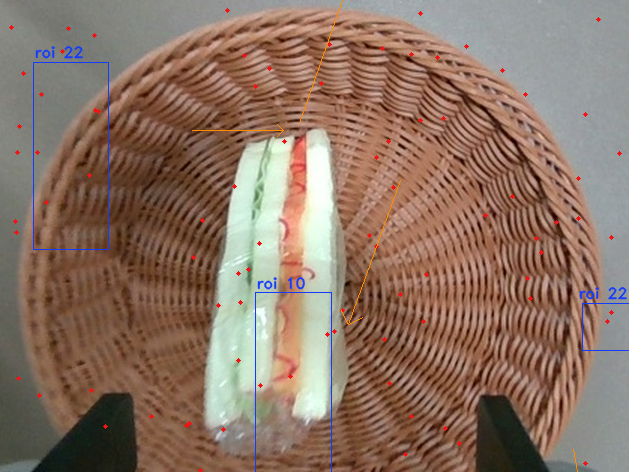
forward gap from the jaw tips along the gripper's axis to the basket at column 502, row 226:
17.0 cm
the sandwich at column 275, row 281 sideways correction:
2.1 cm left
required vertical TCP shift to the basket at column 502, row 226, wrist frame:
1.9 cm up
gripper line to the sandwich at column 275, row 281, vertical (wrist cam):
1.0 cm up
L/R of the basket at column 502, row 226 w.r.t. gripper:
right
